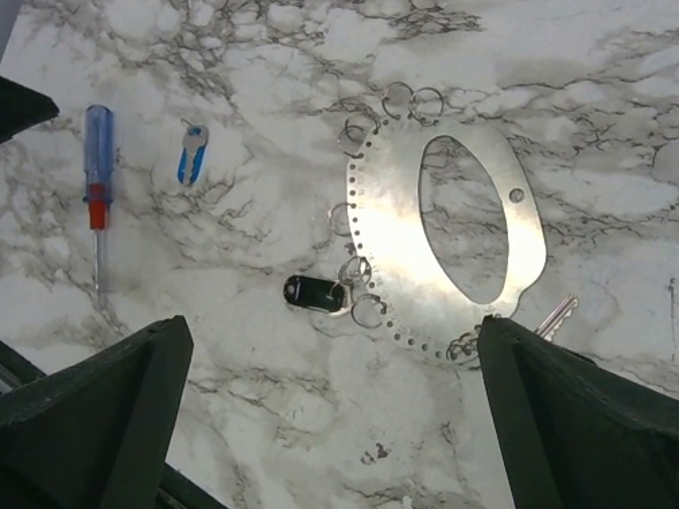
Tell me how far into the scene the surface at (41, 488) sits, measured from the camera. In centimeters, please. 7.9
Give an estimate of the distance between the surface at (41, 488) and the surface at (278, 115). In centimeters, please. 36.6
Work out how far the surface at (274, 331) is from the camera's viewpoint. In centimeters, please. 38.6
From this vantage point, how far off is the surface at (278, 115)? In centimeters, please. 41.6
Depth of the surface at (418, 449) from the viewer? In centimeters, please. 32.4
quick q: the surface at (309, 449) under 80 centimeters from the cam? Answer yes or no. Yes.
